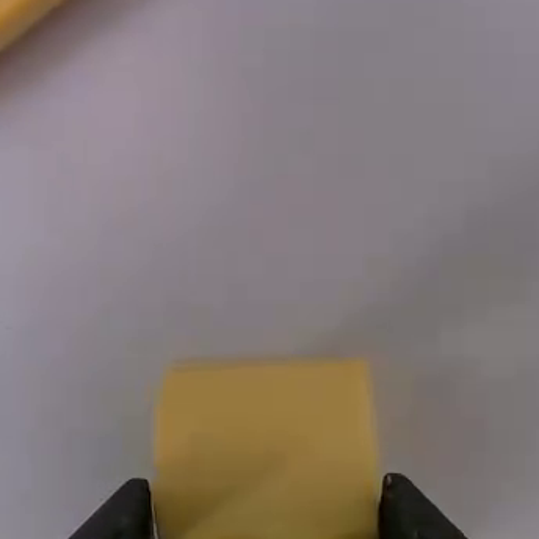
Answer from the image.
Tell me how far into the scene the block at 265,489 sits, measured from the camera. [inches] Use a full sentence.
Looking through the camera, the block at 265,489 is about 3.2 in away.
What's the left-right and up-down distance between where the gripper is pointing and the block at 265,489 (inches)? Use a full sentence.
To center the block at 265,489 on the tool axis, the gripper moves 0.0 in to the left and 0.5 in up.
